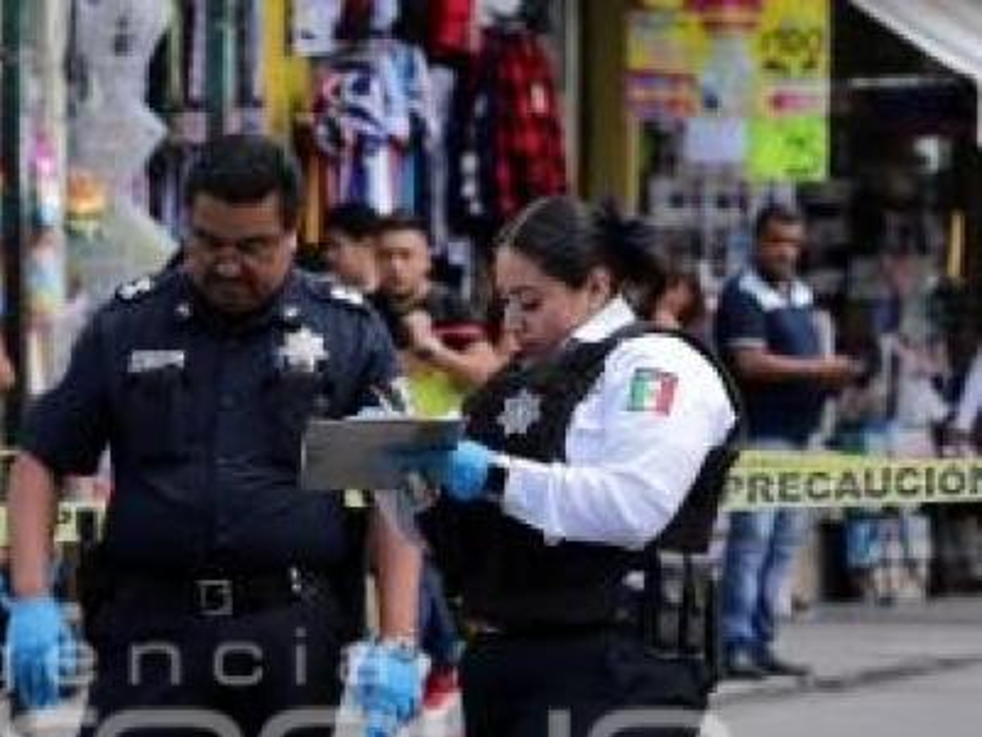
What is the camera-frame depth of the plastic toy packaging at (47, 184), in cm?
1976.6
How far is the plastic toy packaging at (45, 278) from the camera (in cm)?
1982.8
